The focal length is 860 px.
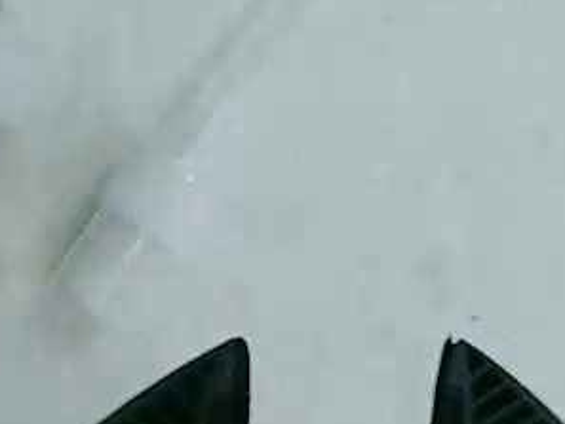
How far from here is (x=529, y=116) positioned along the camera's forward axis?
236mm

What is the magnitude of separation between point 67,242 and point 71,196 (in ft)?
0.04

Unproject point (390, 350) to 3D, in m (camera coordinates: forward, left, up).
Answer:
(0.230, -0.029, -0.037)

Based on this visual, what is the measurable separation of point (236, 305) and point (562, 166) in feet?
0.32

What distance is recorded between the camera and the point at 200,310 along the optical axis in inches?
8.62

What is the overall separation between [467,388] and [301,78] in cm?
12.1

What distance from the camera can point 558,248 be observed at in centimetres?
23.8

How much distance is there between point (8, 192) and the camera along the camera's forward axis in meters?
0.21

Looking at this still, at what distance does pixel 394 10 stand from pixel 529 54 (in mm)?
39

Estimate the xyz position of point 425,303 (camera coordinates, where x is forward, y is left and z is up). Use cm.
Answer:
(23.1, -3.8, -2.5)

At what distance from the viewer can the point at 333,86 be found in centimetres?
22.6

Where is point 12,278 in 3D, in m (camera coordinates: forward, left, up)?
(0.211, 0.066, -0.016)

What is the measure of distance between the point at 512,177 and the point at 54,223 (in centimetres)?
12.1

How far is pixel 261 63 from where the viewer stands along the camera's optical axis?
0.731ft

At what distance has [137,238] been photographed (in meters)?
0.22

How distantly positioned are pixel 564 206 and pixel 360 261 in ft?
0.20

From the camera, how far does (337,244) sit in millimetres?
226

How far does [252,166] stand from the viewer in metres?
0.22
